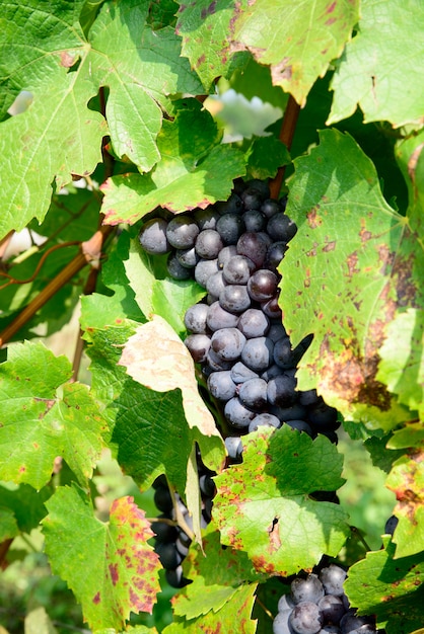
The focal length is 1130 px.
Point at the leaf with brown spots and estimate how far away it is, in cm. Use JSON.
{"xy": [347, 278], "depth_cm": 51.2}
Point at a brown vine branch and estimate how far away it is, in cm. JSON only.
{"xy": [286, 140], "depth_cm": 62.3}
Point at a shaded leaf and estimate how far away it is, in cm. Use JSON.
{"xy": [281, 501], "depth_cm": 55.9}
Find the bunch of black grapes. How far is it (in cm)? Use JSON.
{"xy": [240, 310], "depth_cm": 56.8}
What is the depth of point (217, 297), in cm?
58.0
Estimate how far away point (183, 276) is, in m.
0.602
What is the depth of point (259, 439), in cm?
54.8
